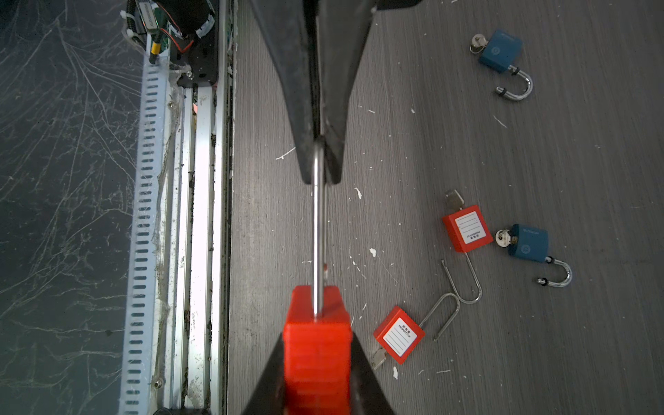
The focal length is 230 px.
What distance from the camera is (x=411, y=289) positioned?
0.295 m

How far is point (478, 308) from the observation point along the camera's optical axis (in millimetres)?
288

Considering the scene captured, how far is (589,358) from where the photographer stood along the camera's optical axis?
0.895 ft

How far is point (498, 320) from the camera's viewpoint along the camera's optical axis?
285mm

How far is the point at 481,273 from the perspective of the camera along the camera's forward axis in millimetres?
293

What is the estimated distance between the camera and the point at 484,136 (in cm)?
31.7

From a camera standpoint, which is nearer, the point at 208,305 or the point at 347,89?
the point at 347,89

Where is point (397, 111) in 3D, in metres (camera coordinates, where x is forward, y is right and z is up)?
(0.330, 0.114, 0.130)

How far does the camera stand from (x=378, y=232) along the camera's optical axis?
1.010ft

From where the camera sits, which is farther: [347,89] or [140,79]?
[140,79]

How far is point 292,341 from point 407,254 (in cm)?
26.5

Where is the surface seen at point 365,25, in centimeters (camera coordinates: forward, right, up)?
(6.6, 1.4, 4.9)

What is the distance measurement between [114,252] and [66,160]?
6.18 inches

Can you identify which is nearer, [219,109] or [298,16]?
[298,16]

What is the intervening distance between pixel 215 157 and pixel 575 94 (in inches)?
20.00

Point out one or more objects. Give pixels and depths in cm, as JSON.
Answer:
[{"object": "loose padlocks", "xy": [467, 228], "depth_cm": 28.2}]

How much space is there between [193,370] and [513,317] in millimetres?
405

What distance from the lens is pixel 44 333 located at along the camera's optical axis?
31.1cm
